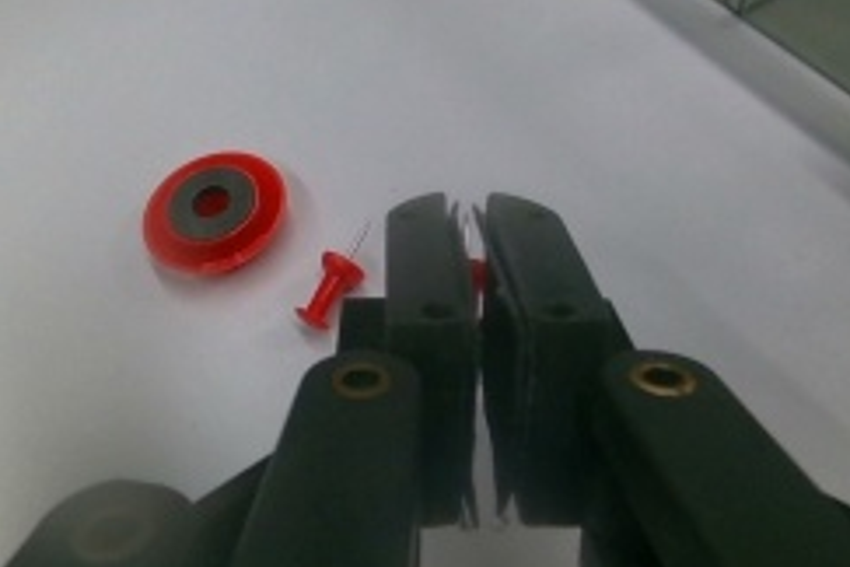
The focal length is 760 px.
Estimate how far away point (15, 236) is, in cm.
16.6
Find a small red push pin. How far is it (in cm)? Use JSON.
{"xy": [344, 278], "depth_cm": 14.0}
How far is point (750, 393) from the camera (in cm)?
12.4
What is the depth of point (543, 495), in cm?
7.6
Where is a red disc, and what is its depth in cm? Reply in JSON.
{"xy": [215, 208], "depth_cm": 15.2}
